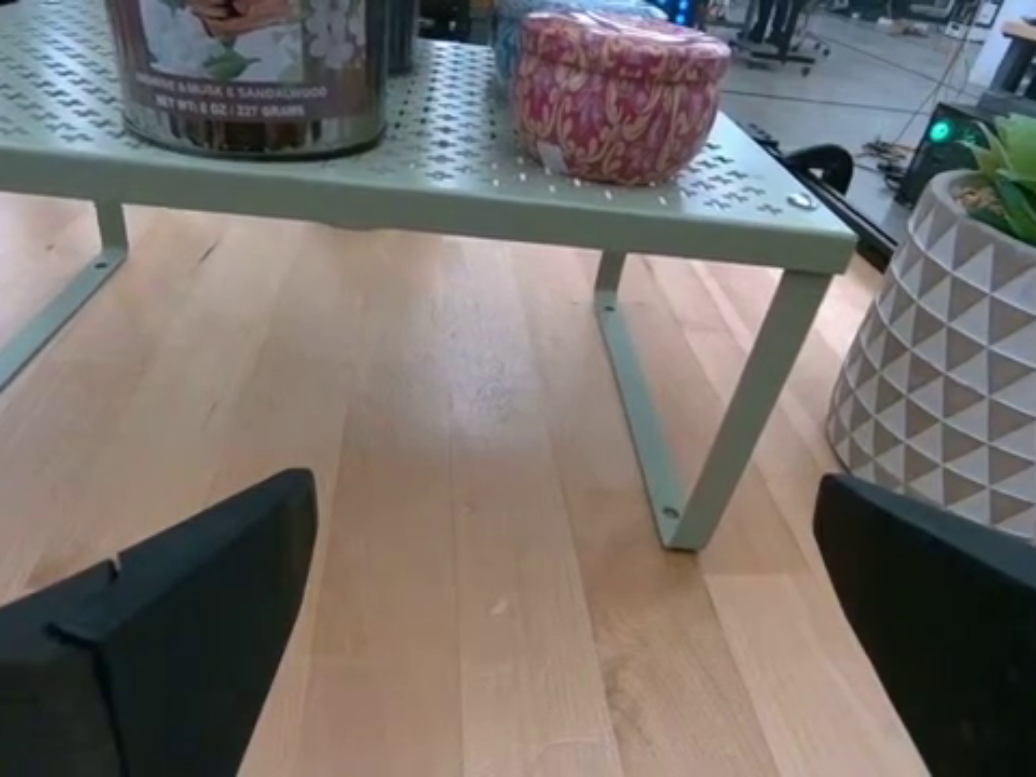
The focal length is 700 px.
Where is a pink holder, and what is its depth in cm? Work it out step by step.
Position in the image: (620, 74)
Endpoints: (517, 84), (715, 113)
Span in the image = √((715 - 517)² + (113 - 84)²) = 200 px
Physical span ≈ 5.7 cm
Distance = focal length · physical span / span in the image = 700 · 5.7 / 200 = 19.9 cm
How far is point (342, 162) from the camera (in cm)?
19.0
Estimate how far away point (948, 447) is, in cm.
27.7
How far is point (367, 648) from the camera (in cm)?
22.1
